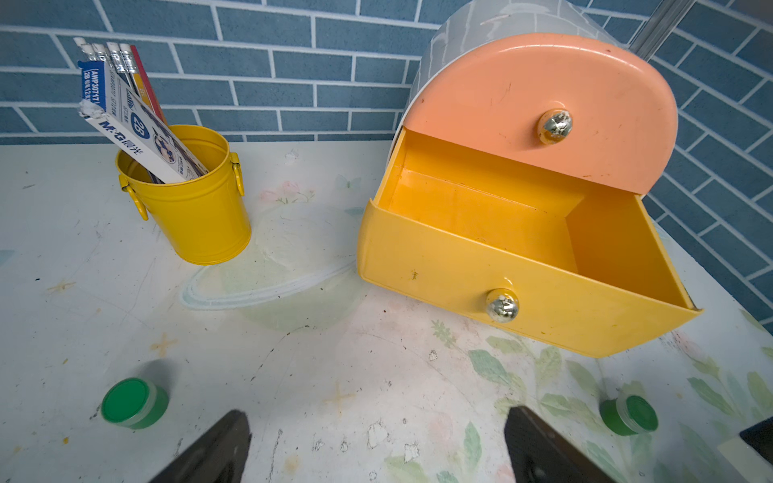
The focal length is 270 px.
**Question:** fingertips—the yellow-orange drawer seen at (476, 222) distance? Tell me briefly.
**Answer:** roughly 24.5 centimeters

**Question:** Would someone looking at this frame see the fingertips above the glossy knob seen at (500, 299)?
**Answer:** No.

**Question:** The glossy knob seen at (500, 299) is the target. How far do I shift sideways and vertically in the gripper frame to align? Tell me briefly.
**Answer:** Move 8.5 centimeters right and 2.0 centimeters down.

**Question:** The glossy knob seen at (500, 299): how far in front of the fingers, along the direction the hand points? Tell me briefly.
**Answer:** 9.3 centimeters in the pointing direction.

